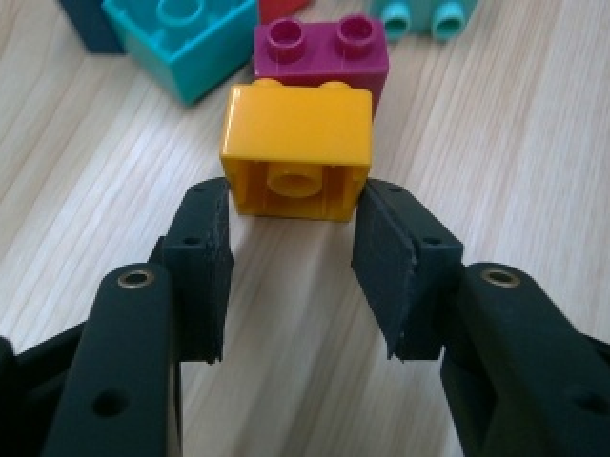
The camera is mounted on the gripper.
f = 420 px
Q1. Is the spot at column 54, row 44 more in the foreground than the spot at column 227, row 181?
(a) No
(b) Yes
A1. a

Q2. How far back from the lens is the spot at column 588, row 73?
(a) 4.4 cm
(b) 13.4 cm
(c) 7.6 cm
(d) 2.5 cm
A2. b

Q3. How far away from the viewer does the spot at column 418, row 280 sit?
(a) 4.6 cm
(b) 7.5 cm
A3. b

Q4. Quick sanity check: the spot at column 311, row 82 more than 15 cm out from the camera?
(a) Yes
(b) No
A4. b

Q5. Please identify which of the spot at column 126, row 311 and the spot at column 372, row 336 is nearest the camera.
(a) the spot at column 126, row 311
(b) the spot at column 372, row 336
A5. a

